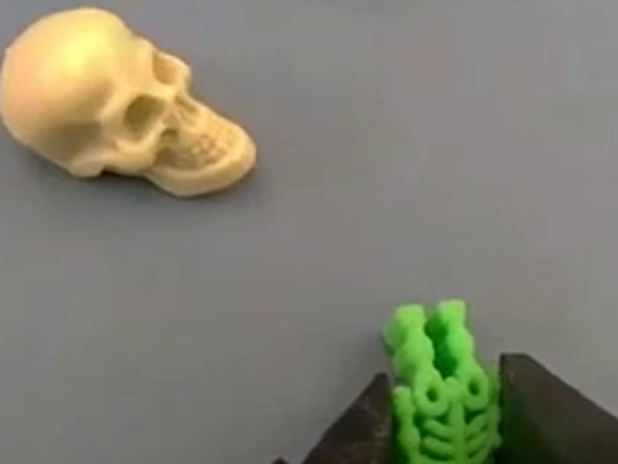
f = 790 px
Input: Plotting raw top-origin pixel (x, y) centers on a standard y-up chart, which point sits nearer the chart's bottom, the cream skull or the green skeleton?
Output: the cream skull
Input: If the image were flipped horizontally, which would be further left, the green skeleton or the cream skull?
Output: the green skeleton
Input: After rotating the photo 90 degrees clockwise, is the cream skull higher or lower than the green skeleton?
Output: higher
